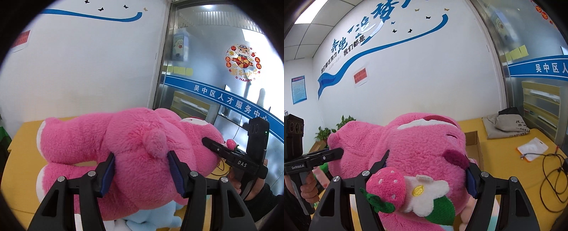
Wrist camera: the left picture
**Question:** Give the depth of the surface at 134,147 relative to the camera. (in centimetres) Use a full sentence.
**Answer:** Relative to the camera, the surface at 134,147 sits at a depth of 10.6 centimetres.

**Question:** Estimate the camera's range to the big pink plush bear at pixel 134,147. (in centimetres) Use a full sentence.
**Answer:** From the lens, the big pink plush bear at pixel 134,147 is about 10.6 centimetres away.

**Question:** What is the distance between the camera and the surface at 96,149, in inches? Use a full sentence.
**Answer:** The z-distance from the camera to the surface at 96,149 is 4.8 inches.

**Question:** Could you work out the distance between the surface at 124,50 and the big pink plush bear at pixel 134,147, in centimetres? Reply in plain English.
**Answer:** Straight-line distance, the surface at 124,50 to the big pink plush bear at pixel 134,147: 97.6 centimetres.

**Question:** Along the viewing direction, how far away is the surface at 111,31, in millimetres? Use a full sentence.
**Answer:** The distance from the camera to the surface at 111,31 is 658 millimetres.

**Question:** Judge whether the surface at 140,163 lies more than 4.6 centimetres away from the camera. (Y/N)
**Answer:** Y

